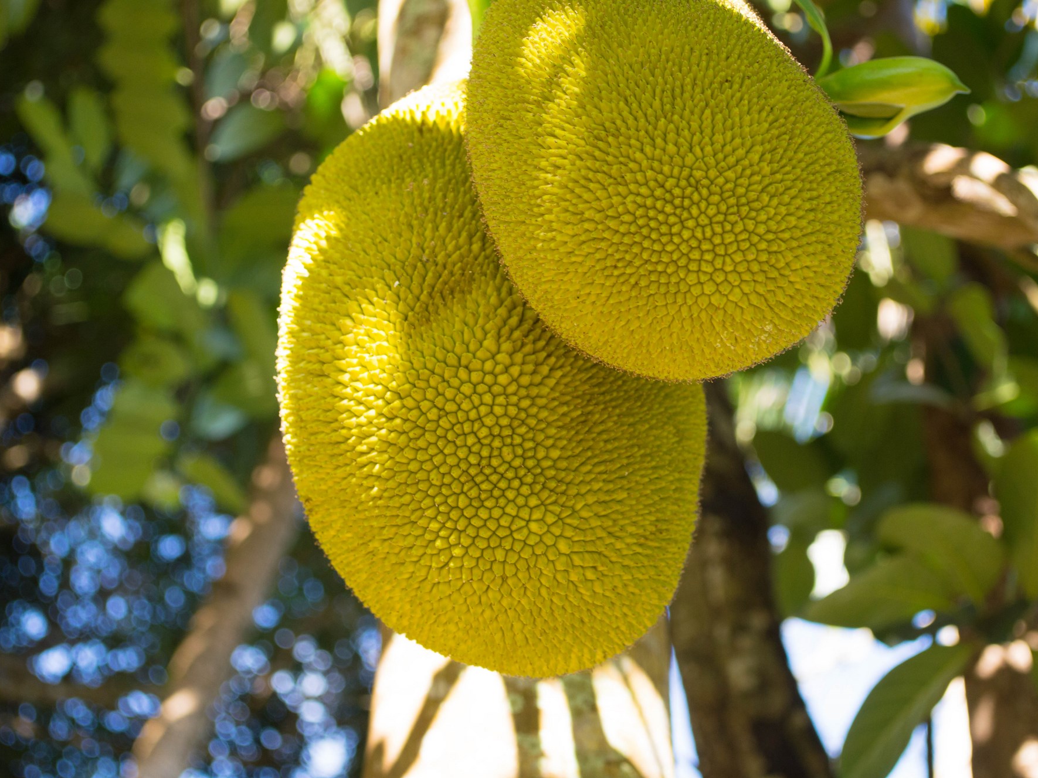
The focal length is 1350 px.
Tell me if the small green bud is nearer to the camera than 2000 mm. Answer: Yes
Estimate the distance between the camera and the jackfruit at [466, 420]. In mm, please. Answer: 846 mm
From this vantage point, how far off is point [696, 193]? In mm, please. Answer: 775 mm
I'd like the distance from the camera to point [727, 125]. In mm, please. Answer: 781 mm
